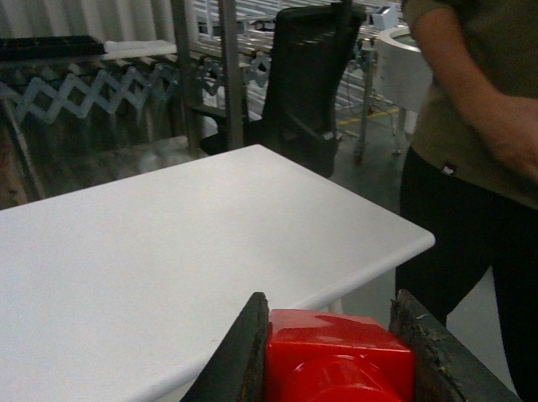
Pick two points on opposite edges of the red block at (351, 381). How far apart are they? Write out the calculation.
Real span ≈ 3.1 cm
Opposite edges: (264, 381), (413, 381)
Apparent span = 413 − 264 = 149 px
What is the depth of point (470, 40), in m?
0.57
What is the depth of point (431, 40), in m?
0.57
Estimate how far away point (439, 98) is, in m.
0.64
